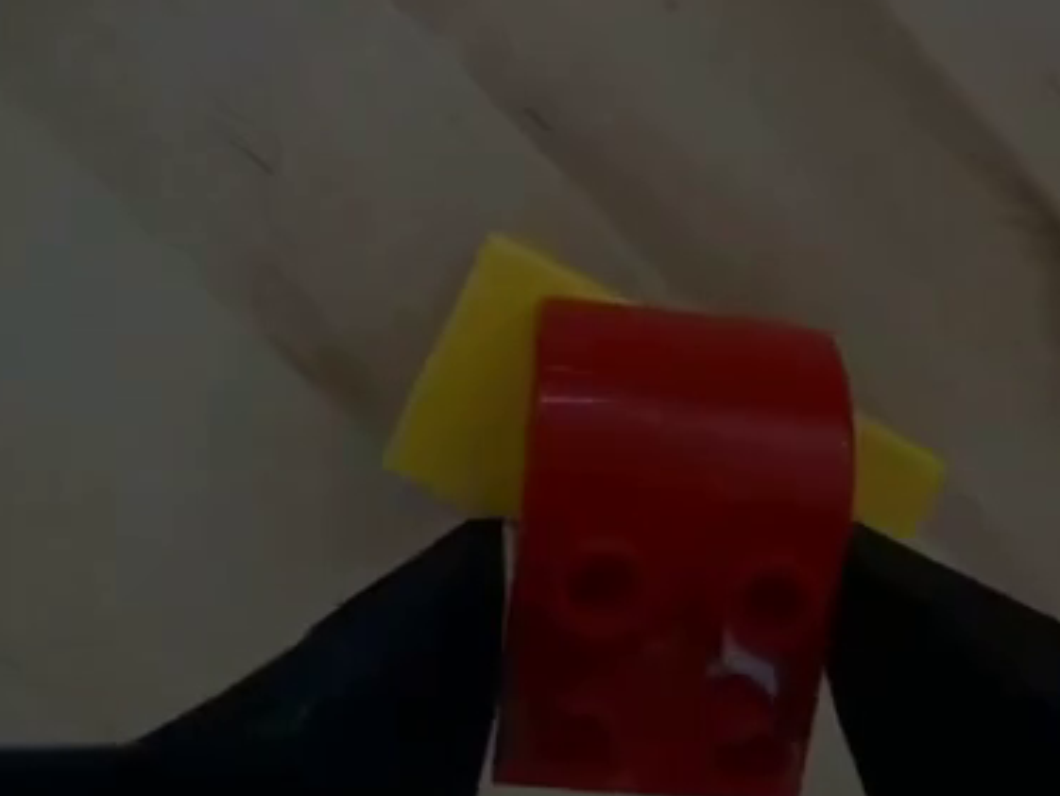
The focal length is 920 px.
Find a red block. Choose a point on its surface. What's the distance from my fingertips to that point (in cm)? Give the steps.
Where the fingertips would meet: at (667, 550), depth ~ 10.9 cm
Red block: at (678, 548), depth ~ 8.5 cm
Ahead = object depth - fingertip depth = 8.5 - 10.9 = -2.4 cm
Right of the fingertips ~ -0.1 cm
Down from the fingertips ~ -0.4 cm
Distance = sqrt(ahead**2 + right**2 + down**2) = sqrt((-2.4)**2 + (-0.1)**2 + (-0.4)**2) = 2.4 cm
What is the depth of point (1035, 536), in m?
0.139
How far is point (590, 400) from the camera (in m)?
0.084
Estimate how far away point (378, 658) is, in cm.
6.9
